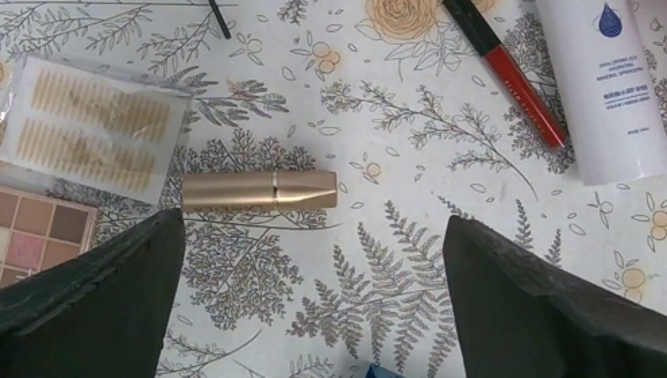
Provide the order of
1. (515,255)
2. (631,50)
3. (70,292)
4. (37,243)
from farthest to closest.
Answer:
(37,243) → (631,50) → (515,255) → (70,292)

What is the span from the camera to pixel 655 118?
0.936 ft

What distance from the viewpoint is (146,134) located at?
0.313 meters

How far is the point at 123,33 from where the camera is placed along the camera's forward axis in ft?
1.030

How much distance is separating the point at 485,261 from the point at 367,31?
0.746 feet

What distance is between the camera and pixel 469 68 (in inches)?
12.71

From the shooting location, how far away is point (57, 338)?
0.268 feet

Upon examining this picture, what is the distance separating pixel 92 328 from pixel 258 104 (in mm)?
234

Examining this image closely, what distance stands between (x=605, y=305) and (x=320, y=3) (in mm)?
264

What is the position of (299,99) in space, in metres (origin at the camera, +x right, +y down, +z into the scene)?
(-0.019, -0.050, 0.318)

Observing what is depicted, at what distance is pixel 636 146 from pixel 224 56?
8.51 inches

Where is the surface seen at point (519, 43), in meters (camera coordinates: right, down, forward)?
(0.104, -0.082, 0.324)

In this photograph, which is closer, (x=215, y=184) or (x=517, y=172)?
(x=215, y=184)

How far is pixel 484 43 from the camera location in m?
0.313

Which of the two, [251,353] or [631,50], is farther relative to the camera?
[251,353]

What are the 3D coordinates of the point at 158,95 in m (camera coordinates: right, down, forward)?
(-0.096, -0.051, 0.313)

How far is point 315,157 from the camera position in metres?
0.319

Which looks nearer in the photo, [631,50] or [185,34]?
[631,50]

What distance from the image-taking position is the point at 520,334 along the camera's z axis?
0.324ft

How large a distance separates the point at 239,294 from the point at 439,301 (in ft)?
0.357

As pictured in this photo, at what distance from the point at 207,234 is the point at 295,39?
0.117 metres

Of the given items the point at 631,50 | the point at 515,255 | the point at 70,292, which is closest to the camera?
the point at 70,292

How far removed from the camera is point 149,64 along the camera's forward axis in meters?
0.315
